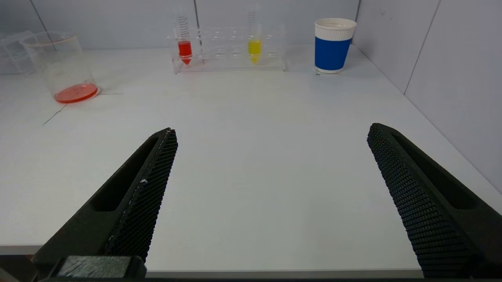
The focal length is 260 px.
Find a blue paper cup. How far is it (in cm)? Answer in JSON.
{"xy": [335, 28], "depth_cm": 45.7}
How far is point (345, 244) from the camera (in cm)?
23.1
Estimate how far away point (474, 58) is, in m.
0.300
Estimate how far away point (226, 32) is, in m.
0.661
